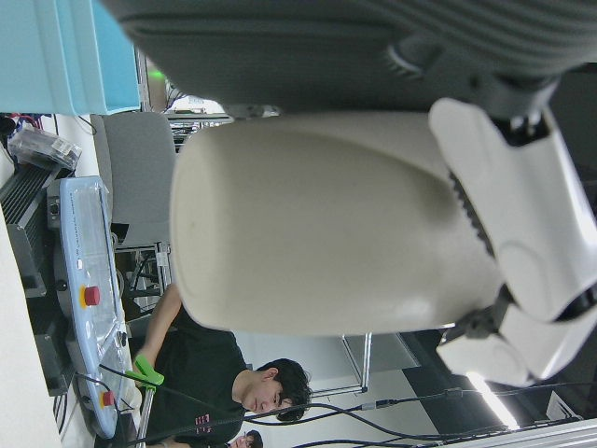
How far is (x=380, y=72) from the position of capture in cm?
8.6

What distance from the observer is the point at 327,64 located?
8.5 centimetres

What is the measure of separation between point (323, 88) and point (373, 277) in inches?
1.75

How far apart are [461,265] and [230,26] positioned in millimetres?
75

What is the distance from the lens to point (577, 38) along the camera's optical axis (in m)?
0.060

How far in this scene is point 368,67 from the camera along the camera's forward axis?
0.084 m

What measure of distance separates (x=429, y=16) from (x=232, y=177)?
55 mm

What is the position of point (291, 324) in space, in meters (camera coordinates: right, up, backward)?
(-0.002, -0.025, -0.106)

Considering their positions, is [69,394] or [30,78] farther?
[69,394]

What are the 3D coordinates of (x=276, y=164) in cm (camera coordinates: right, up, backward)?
(-0.5, 1.3, -10.0)

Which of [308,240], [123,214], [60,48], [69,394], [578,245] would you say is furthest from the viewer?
[123,214]

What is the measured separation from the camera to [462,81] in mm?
79

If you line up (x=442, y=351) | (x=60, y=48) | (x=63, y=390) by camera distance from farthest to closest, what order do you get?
(x=63, y=390) → (x=60, y=48) → (x=442, y=351)

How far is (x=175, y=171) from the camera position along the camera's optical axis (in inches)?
4.60

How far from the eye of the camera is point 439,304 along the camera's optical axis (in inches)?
4.24

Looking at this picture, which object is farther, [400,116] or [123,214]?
[123,214]

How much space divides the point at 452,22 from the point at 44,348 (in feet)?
2.275

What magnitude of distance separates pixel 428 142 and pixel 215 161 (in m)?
0.050

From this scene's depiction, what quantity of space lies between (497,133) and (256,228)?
0.173ft

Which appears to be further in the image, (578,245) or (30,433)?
(30,433)

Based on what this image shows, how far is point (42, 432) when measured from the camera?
51.0cm

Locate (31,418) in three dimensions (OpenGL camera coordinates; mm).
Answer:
(-304, -223, -487)

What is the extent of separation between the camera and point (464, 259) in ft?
0.347
